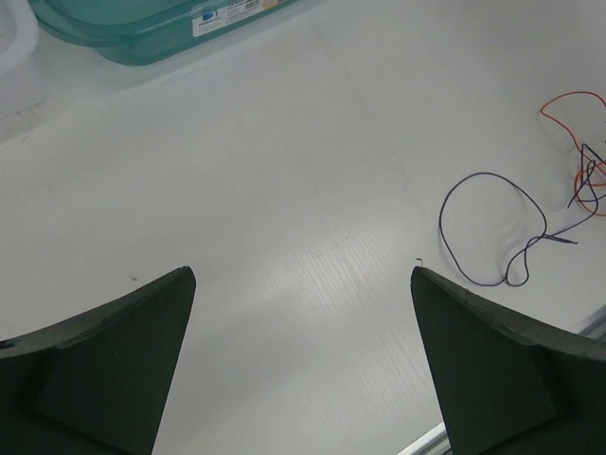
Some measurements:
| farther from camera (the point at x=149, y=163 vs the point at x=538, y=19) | the point at x=538, y=19 |
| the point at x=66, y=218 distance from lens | 35.4 cm |
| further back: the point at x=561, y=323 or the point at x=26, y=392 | the point at x=561, y=323 |
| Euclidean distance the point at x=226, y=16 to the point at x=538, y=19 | 40.3 cm |
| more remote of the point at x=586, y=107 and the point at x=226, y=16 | the point at x=586, y=107 |
